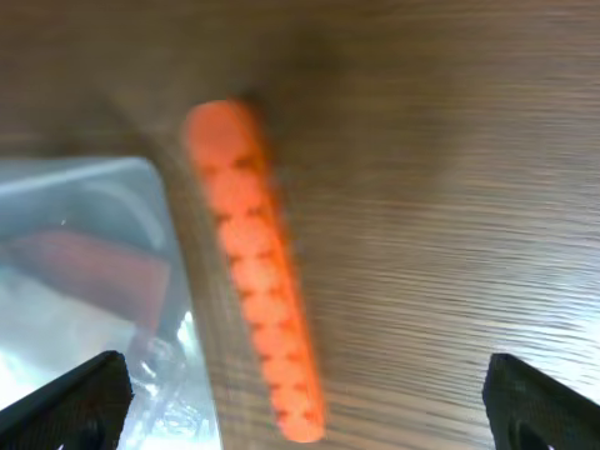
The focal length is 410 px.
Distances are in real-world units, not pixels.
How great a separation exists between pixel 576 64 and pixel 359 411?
140mm

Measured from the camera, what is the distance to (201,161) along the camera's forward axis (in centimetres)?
11.7

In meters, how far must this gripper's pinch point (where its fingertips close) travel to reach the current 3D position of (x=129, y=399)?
0.042

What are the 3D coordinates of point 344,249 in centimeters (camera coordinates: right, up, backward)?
(1.5, -0.8, -13.8)

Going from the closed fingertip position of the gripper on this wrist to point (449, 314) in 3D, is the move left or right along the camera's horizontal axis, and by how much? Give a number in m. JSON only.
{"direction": "right", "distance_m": 0.050}

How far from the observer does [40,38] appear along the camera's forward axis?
14.2cm

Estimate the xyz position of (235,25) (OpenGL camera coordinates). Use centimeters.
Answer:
(-1.9, 6.0, -12.1)

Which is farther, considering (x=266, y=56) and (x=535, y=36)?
(x=266, y=56)

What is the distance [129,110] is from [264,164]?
0.191ft

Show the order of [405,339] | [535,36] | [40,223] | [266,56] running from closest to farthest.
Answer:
[535,36] → [266,56] → [405,339] → [40,223]

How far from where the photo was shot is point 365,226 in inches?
5.24

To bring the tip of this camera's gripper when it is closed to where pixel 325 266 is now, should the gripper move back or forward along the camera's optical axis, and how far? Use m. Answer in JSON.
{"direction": "forward", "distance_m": 0.048}

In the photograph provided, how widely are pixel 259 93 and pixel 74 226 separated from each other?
9.9 centimetres

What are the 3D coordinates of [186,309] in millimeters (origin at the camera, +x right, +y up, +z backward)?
(-47, -35, -168)

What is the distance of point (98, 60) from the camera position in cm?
13.9

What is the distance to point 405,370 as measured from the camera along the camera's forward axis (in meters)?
0.149

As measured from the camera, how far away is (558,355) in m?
0.130

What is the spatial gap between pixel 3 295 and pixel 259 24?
17.8 centimetres

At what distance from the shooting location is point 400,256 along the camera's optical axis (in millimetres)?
134

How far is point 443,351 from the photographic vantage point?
14.2 cm

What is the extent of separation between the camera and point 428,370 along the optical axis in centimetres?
14.7

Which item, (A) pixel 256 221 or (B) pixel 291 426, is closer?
(A) pixel 256 221

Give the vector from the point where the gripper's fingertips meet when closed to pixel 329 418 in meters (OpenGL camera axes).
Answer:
(0.012, -0.046, -0.074)

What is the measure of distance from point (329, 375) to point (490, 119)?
11.0 cm

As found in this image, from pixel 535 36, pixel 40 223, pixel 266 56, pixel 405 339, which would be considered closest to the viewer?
pixel 535 36

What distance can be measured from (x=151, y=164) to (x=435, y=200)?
0.100 metres
